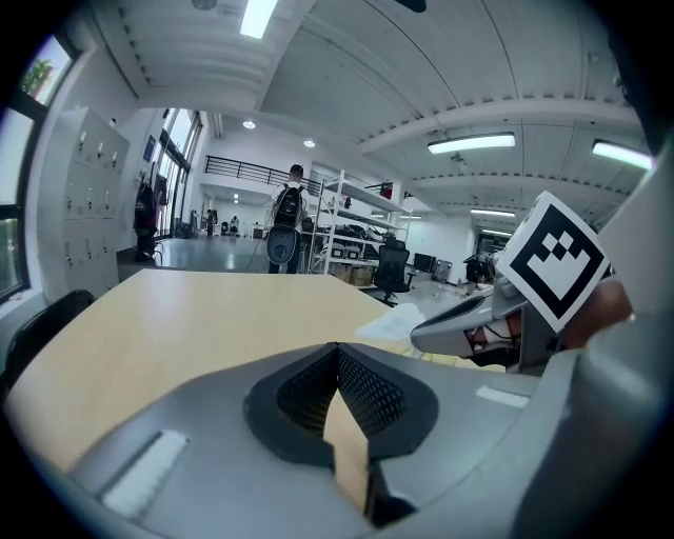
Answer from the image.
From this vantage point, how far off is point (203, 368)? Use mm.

Around 182 mm.

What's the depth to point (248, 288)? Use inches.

Around 20.6 in.

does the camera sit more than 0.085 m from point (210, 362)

Yep.

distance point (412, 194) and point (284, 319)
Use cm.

Around 455.8 cm.

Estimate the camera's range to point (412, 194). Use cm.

Around 379.3 cm.

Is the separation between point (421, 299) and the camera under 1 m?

Nope.

